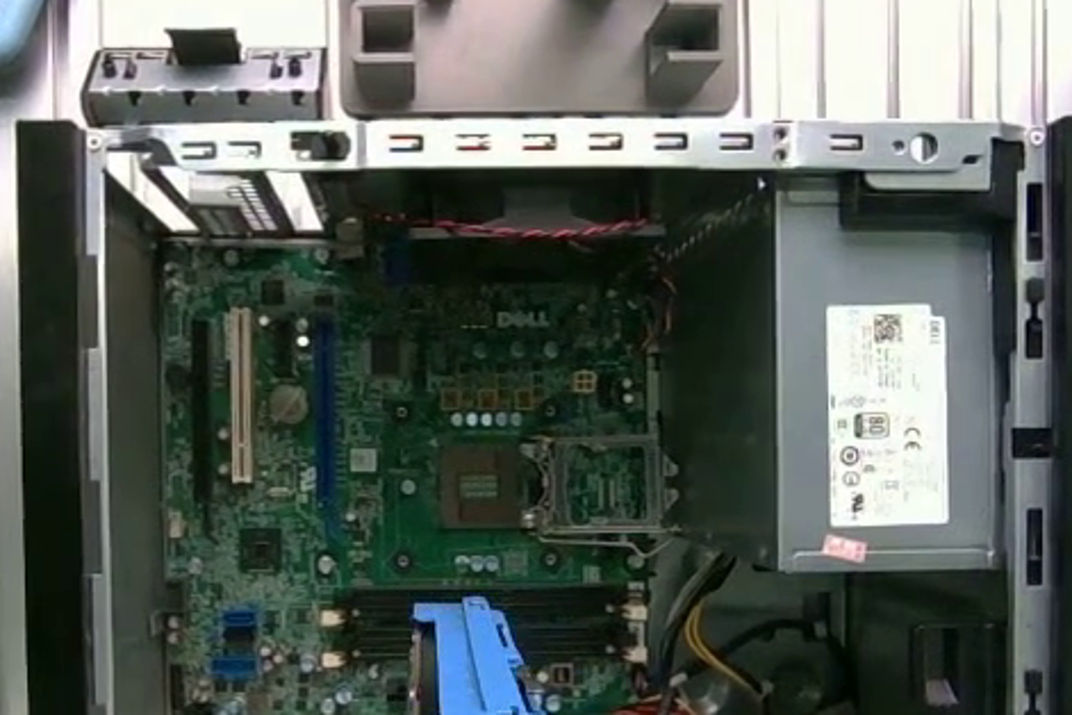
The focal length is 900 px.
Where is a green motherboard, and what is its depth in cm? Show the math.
Position in the image: (408, 424)
Edge pixels: (166, 483), (662, 479)
Span in pixels = sqrt((662 - 166)^2 + (483 - 479)^2) = 496 px
Physical span: about 24.6 cm
Depth = focal length * physical span / span in pixels = 900 * 24.6 / 496 = 44.6 cm
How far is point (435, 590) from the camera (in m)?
0.450
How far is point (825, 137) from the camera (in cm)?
29.9
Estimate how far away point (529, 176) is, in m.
0.302
